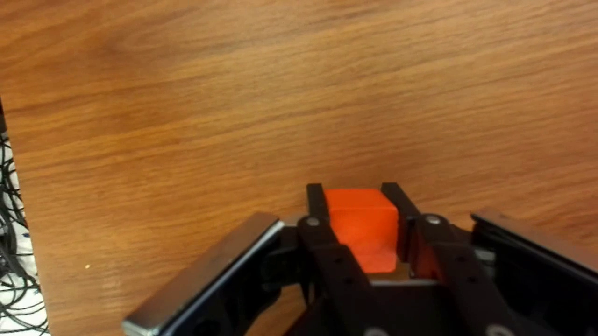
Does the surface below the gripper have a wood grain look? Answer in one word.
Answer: Yes
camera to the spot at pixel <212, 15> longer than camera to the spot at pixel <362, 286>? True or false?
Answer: True
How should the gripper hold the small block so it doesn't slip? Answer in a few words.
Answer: Grip it firmly by opposite sides.
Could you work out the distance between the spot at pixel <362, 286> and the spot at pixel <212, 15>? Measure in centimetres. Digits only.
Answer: 16.6
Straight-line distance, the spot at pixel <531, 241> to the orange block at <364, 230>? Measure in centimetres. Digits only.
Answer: 5.7
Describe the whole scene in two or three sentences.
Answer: A dark gripper reaches in from the bottom of the view, with a small orange block between its fingers. Below it is a brown wood-grain surface that is mostly bare. At the left edge, part of something white with tangled black lines can be seen.
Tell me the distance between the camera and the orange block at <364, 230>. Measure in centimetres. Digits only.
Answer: 14.1
